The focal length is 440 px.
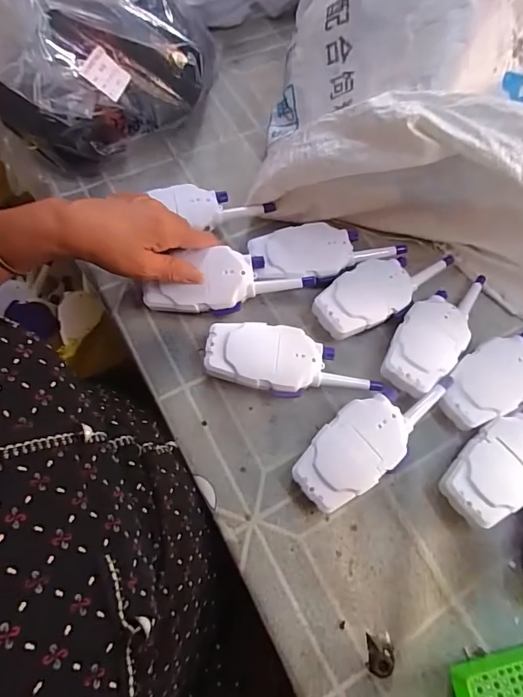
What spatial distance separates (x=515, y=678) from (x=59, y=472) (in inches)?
14.44

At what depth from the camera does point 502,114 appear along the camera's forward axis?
1.130 ft

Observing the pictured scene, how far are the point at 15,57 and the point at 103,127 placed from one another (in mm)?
88

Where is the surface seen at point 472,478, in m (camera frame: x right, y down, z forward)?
(0.177, 0.109, 0.366)

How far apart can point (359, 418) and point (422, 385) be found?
6.9 centimetres

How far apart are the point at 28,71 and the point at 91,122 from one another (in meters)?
0.063

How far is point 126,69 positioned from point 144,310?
0.791 ft

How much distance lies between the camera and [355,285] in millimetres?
439

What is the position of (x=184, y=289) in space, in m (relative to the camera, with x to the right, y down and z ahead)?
(-0.073, -0.057, 0.417)

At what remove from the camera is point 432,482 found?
392mm

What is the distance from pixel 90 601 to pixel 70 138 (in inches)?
16.31

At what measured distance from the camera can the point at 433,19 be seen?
1.346 feet

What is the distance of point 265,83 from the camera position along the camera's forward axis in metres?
0.564

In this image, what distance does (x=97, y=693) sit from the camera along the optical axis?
19.9 cm

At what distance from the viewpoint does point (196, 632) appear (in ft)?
1.189

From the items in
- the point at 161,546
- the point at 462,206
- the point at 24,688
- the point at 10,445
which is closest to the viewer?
the point at 24,688

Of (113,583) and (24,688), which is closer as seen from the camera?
(24,688)

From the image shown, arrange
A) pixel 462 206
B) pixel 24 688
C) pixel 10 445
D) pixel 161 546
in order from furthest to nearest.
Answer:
pixel 462 206 → pixel 161 546 → pixel 10 445 → pixel 24 688

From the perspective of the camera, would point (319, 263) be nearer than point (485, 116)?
No

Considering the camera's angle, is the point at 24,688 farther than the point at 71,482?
No

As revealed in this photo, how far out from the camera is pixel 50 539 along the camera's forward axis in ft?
0.717

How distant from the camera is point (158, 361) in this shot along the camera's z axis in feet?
1.376

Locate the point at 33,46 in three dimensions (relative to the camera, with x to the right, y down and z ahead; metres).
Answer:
(-0.200, -0.265, 0.383)
